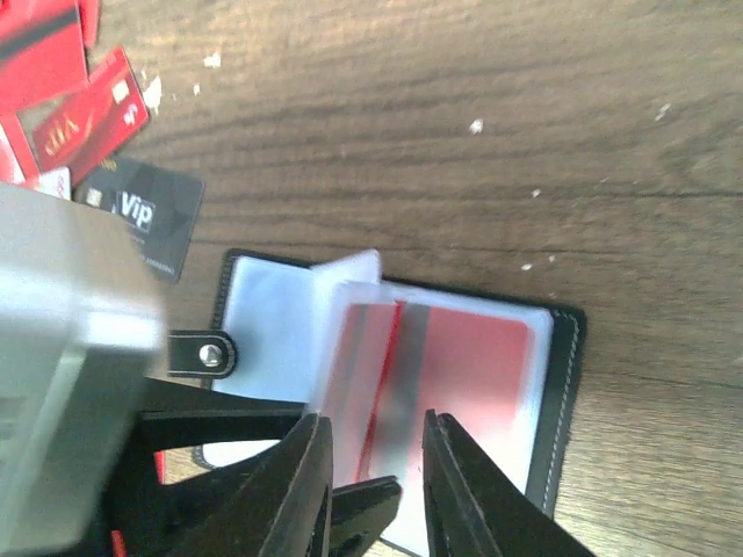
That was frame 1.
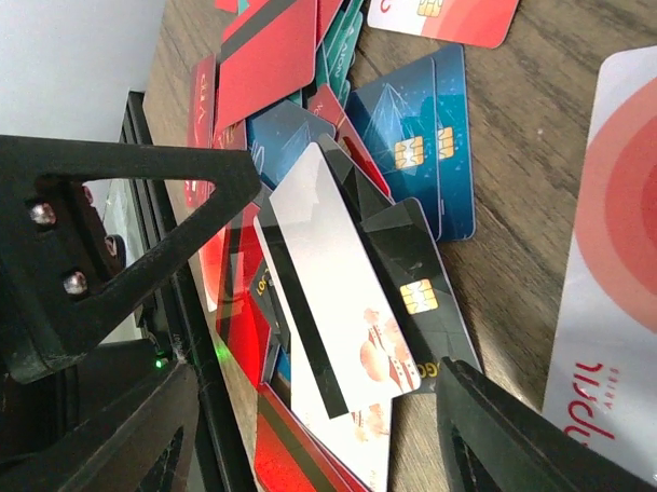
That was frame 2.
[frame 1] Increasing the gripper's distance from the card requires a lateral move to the right.
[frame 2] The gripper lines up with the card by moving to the right.
